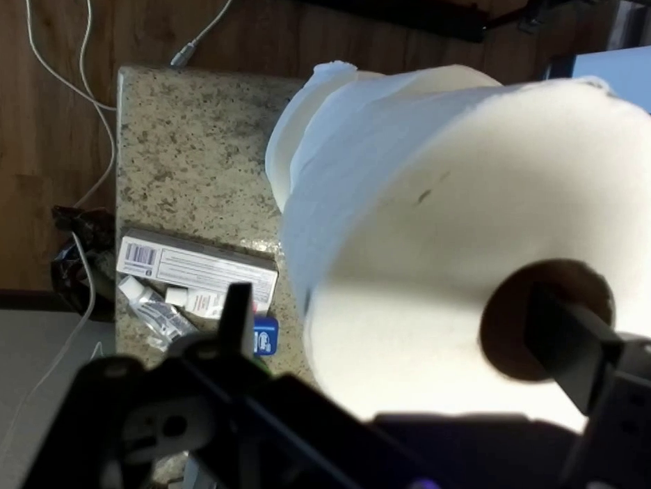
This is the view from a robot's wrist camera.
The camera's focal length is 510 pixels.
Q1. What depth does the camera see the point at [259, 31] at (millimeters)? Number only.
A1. 1235

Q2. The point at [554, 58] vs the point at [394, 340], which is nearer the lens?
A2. point at [394, 340]

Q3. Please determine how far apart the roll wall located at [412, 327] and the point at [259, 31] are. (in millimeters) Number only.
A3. 1227

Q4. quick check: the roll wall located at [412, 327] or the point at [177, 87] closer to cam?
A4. roll wall located at [412, 327]

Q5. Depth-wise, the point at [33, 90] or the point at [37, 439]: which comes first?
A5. point at [37, 439]

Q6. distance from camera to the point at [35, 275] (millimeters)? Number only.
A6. 1274

